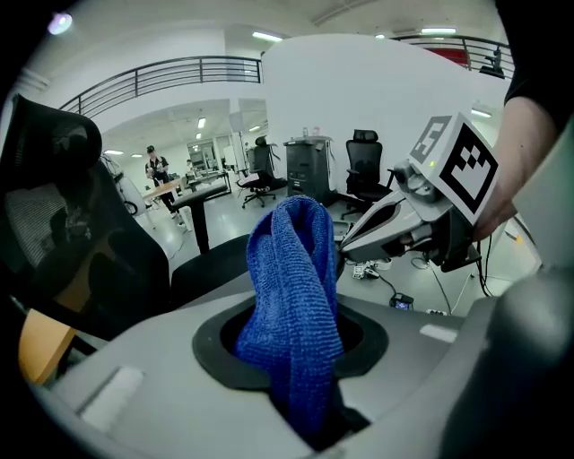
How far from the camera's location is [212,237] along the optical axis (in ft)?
5.581

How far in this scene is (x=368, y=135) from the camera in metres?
1.455

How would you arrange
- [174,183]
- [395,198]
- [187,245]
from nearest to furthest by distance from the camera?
[395,198] → [187,245] → [174,183]

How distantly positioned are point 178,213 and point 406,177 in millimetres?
3725

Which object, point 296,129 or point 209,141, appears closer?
point 296,129

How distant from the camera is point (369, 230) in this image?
15.1 centimetres

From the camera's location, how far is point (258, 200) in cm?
267.6

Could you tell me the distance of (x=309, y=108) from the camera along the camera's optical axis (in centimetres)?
202.9

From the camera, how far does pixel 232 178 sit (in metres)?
5.215

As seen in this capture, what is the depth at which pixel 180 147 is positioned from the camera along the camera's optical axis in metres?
4.560

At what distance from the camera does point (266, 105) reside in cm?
285.3

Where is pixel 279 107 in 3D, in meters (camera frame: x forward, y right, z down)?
(2.562, -0.252, -2.756)

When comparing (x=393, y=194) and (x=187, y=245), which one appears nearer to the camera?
(x=393, y=194)

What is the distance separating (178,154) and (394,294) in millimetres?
7804

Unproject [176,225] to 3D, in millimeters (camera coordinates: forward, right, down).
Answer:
(2107, -2142, 10)

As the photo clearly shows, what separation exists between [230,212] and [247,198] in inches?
21.99

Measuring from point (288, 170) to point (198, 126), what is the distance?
4.483 meters
